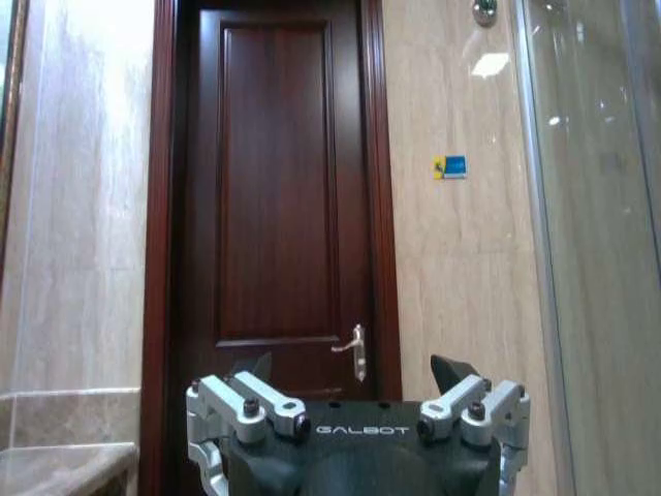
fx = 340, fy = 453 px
How far is the spot at (73, 54) from me, looking through this camera? Answer in mm. Use a full sentence.
The camera is separated from the spot at (73, 54) by 1133 mm.
How far away does the spot at (551, 397) sit from the point where this was shot? Answer in mm. Use a full sentence.
The range from the camera to the spot at (551, 397) is 1058 mm.
checking depth order, the spot at (322, 102) or the spot at (547, 316) nearer the camera? Use a full sentence.
Between the spot at (547, 316) and the spot at (322, 102), the nearer to the camera turns out to be the spot at (547, 316).
Work out how far the spot at (269, 151) is from the camera's viewpoint. Answer in mm. Use a full sentence.
The camera is separated from the spot at (269, 151) by 1224 mm.
So how far away from us is the spot at (392, 169) in this picture? Answer in mm. Use a full sentence.
From the viewpoint of this photo, the spot at (392, 169) is 1123 mm away.
Compute the norm of the vector from the spot at (392, 169) to the spot at (73, 54). Answer in mm. Use a full sentence.
Taking depth into account, the spot at (392, 169) and the spot at (73, 54) are 1117 mm apart.
what is distance of the spot at (155, 369) to the camera
Answer in mm. Use a full sentence.
The depth of the spot at (155, 369) is 1002 mm.
